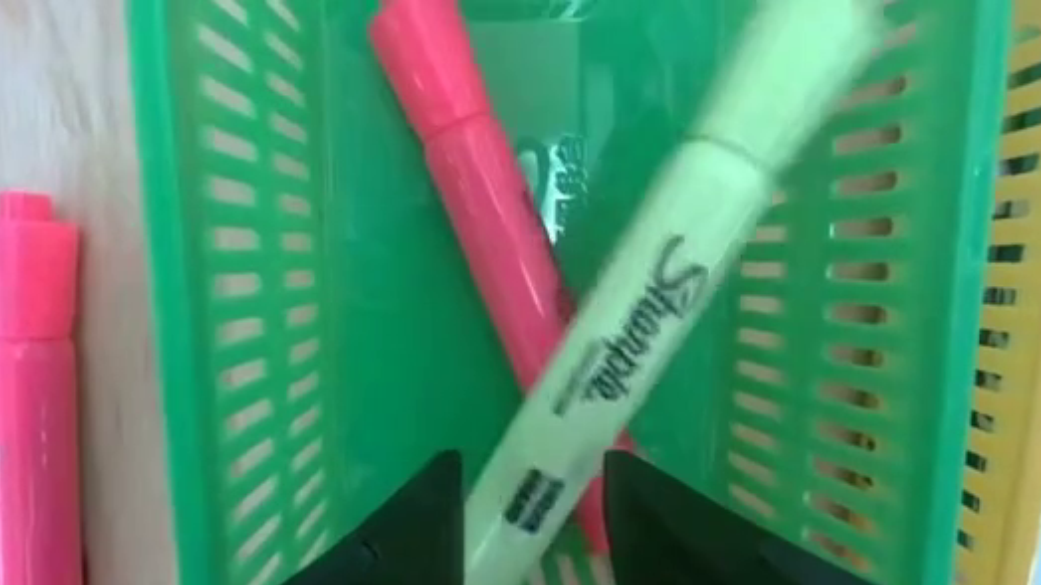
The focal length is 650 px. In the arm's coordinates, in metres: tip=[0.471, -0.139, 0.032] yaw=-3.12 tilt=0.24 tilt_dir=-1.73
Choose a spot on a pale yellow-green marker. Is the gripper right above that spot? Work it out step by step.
Pale yellow-green marker: pixel (629, 339)
Going straight down, the gripper lands at: (534, 471)
Error right in the image ~ 0.014 m
Error up in the image ~ 0.023 m
Image right, in the arm's axes = (cos(yaw), sin(yaw)) = (cos(-3.12), sin(-3.12)) = (-1.000, -0.022)
Image up, in the arm's axes = (-sin(yaw), cos(yaw)) = (0.022, -1.000)
Move = error right * image right + error up * image up = 0.014 * (-1.000, -0.022) + 0.023 * (0.022, -1.000) = (-0.013, -0.023) m
New position = tip + move = (0.471, -0.139) + (-0.013, -0.023) = (0.458, -0.162) m
Length of the move = sqrt((-0.013)**2 + (-0.023)**2) = 0.026 m
Lined up (within 0.02 m)? 0.026 >= 0.02, so no
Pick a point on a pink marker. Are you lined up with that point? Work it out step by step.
Pink marker: pixel (470, 182)
Going straight down, the gripper lands at: (534, 471)
Error right in the image ~ -0.010 m
Error up in the image ~ 0.050 m
Image right, in the arm's axes = (cos(yaw), sin(yaw)) = (cos(-3.12), sin(-3.12)) = (-1.000, -0.022)
Image up, in the arm's axes = (-sin(yaw), cos(yaw)) = (0.022, -1.000)
Move = error right * image right + error up * image up = -0.010 * (-1.000, -0.022) + 0.050 * (0.022, -1.000) = (0.011, -0.050) m
New position = tip + move = (0.471, -0.139) + (0.011, -0.050) = (0.482, -0.189) m
Length of the move = sqrt(0.011**2 + (-0.050)**2) = 0.051 m
Lined up (within 0.02 m)? 0.051 >= 0.02, so no
